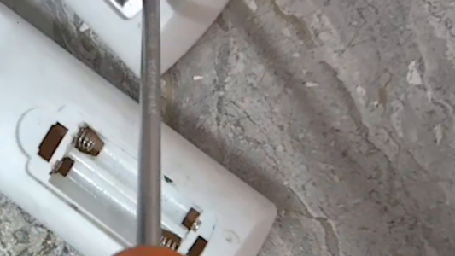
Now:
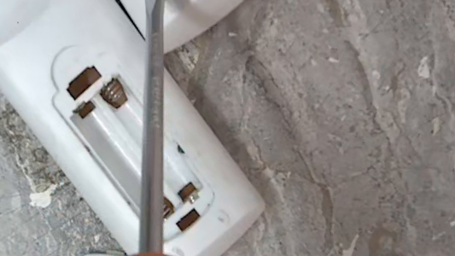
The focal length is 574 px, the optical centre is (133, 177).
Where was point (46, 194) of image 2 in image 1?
out of view
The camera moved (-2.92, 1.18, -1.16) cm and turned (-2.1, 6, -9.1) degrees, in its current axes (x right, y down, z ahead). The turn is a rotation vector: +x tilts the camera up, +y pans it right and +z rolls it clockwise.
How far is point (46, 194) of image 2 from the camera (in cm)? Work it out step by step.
In image 1: out of view, so can't triangulate
Estimated depth ≈ 21.5 cm
